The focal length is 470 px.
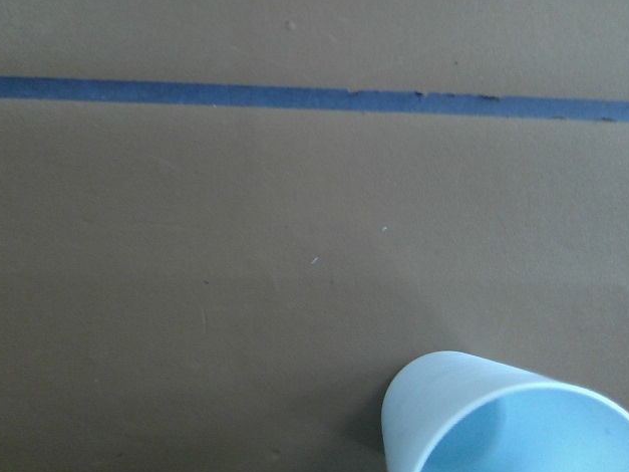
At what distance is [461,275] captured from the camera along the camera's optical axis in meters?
0.213

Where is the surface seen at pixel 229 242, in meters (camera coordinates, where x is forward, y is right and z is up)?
(0.209, -0.038, -0.003)

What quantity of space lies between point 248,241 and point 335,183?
0.047m

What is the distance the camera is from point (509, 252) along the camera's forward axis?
21.4cm

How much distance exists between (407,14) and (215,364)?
0.181 m

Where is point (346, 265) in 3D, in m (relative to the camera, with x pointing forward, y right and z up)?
(0.211, 0.015, -0.013)

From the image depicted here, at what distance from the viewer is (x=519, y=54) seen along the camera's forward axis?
0.216m

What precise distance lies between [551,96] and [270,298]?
0.522ft

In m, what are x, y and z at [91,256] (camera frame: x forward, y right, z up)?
(0.206, -0.098, -0.009)

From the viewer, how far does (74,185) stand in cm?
20.6

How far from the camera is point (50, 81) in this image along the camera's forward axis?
0.207 metres

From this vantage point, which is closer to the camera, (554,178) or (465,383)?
(465,383)

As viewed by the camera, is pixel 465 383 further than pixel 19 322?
No

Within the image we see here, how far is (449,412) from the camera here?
0.150 metres

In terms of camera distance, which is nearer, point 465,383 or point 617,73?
point 465,383

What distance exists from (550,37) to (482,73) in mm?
37

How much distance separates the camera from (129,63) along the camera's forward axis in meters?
0.208

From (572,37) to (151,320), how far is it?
0.232 meters

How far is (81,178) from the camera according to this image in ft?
0.676

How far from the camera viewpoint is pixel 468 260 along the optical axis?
21.3 cm

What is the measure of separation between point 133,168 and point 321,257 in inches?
3.64
